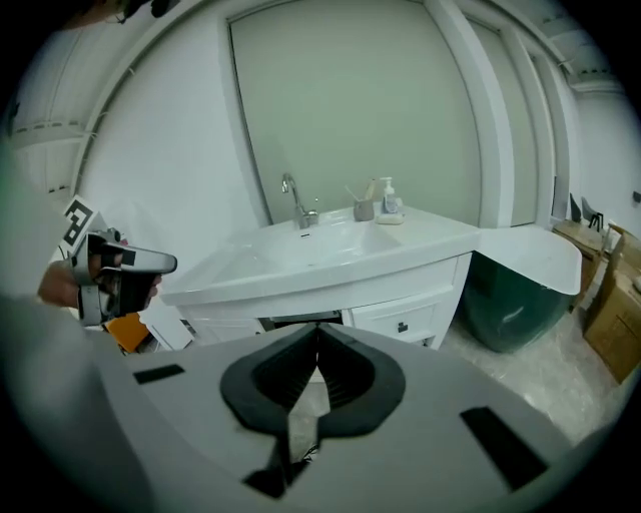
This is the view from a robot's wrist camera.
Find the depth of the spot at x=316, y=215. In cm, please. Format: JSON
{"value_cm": 69.3}
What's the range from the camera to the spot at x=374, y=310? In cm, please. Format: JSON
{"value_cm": 36.2}
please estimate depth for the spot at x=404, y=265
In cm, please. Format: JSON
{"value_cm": 31.2}
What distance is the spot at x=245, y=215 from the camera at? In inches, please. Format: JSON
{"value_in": 30.1}
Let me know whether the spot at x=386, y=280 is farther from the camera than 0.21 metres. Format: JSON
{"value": true}
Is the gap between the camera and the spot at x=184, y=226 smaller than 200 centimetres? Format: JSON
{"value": true}
